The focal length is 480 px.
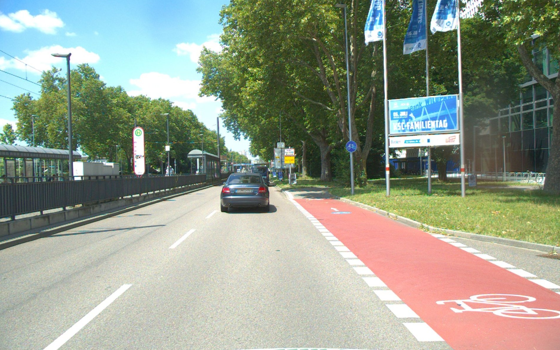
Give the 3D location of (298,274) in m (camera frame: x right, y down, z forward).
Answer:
(0.27, 1.40, 7.02)

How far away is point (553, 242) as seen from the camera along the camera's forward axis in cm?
914

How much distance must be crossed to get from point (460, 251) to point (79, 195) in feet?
37.5

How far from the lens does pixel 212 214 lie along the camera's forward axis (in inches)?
665

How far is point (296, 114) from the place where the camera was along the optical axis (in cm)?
5141

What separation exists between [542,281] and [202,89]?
153 ft

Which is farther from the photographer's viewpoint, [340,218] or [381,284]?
[340,218]

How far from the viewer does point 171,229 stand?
1246 cm

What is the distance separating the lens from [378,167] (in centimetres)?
7497

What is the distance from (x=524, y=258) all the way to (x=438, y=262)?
5.63 feet

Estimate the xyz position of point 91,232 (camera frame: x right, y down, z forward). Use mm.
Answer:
(-4700, 1371, 11924)

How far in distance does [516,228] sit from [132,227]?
9.63 m

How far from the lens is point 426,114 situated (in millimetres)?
21251

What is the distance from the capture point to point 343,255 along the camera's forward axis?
8.56 m

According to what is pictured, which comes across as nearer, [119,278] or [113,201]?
[119,278]

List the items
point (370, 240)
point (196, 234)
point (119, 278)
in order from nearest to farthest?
1. point (119, 278)
2. point (370, 240)
3. point (196, 234)

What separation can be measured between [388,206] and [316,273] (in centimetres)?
1089

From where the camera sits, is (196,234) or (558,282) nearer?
(558,282)

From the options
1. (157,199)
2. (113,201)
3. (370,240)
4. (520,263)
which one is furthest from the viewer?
(157,199)

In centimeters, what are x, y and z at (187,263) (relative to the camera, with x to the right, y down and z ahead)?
(-152, 139, 792)

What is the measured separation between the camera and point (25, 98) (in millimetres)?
74674

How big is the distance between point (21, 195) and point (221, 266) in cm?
647

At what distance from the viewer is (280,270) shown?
7.30 metres
